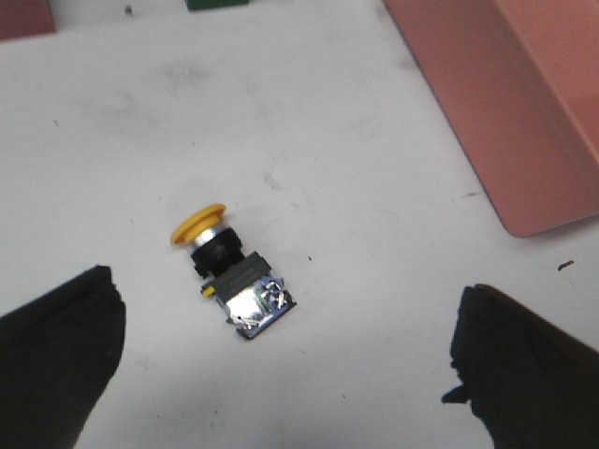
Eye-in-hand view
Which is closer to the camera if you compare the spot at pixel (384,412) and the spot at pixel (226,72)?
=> The spot at pixel (384,412)
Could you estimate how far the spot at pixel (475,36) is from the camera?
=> 29.1 centimeters
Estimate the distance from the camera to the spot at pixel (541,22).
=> 41.1 centimeters
